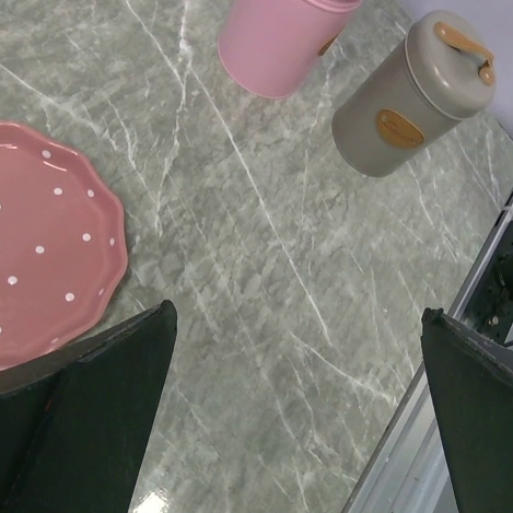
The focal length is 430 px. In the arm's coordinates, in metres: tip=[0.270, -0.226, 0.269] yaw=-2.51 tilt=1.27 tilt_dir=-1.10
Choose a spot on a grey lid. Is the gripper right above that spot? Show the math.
Grey lid: at (445, 71)
Where the gripper would land: (169, 375)
Error right in the image ≈ 0.185 m
Error up in the image ≈ 0.270 m
Image right, in the arm's axes = (cos(yaw), sin(yaw)) = (cos(-2.51), sin(-2.51)) = (-0.807, -0.590)
Image up, in the arm's axes = (-sin(yaw), cos(yaw)) = (0.590, -0.807)
Move = error right × image right + error up × image up = 0.185 × (-0.807, -0.590) + 0.270 × (0.590, -0.807) = (0.010, -0.327) m
New position = tip + move = (0.270, -0.226) + (0.010, -0.327) = (0.280, -0.553) m
Distance to move = √(0.010² + (-0.327)²) = 0.327 m
Lined up (within 0.02 m)? 0.327 ≥ 0.02, so no
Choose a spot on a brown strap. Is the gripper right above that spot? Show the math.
Brown strap: at (455, 38)
Where the gripper would land: (169, 375)
Error right in the image ≈ 0.193 m
Error up in the image ≈ 0.306 m
Image right, in the arm's axes = (cos(yaw), sin(yaw)) = (cos(-2.51), sin(-2.51)) = (-0.807, -0.590)
Image up, in the arm's axes = (-sin(yaw), cos(yaw)) = (0.590, -0.807)
Move = error right × image right + error up × image up = 0.193 × (-0.807, -0.590) + 0.306 × (0.590, -0.807) = (0.025, -0.361) m
New position = tip + move = (0.270, -0.226) + (0.025, -0.361) = (0.295, -0.587) m
Distance to move = √(0.025² + (-0.361)²) = 0.362 m
Lined up (within 0.02 m)? 0.362 ≥ 0.02, so no
